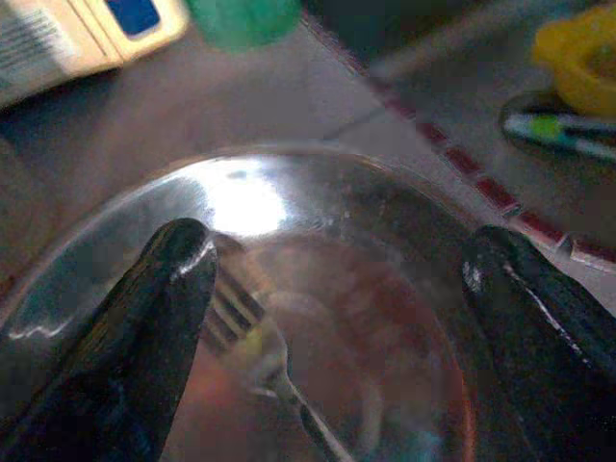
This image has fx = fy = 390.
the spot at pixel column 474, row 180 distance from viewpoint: 166 millimetres
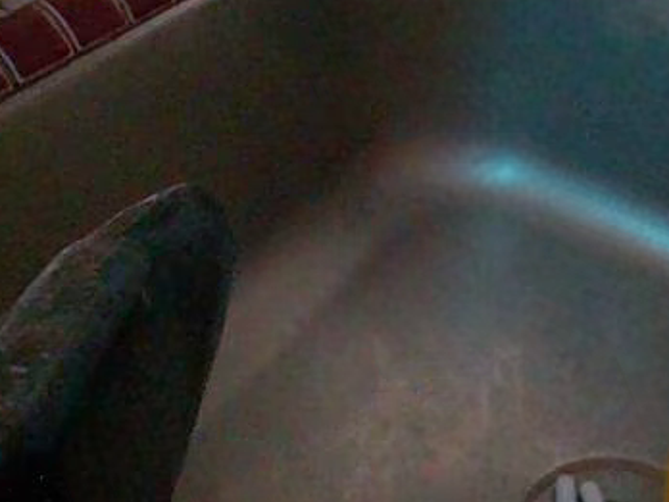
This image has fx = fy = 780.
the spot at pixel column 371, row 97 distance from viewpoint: 338 millimetres
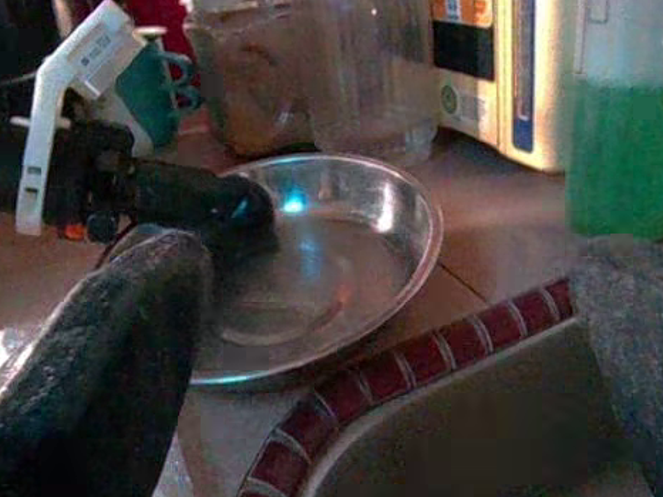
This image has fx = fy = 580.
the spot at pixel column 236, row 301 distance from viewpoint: 293 millimetres
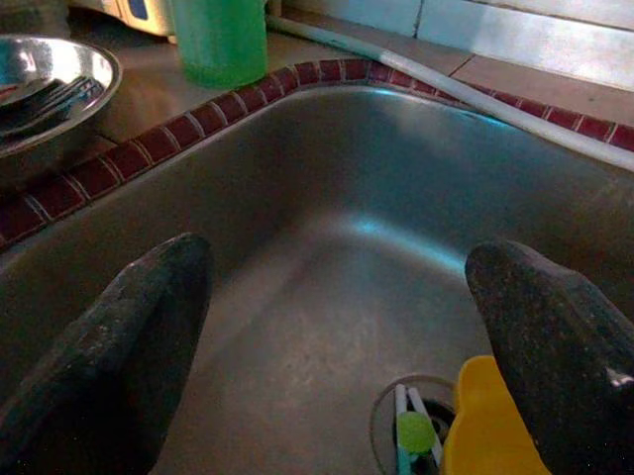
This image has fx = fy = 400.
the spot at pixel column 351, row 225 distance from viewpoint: 365 millimetres
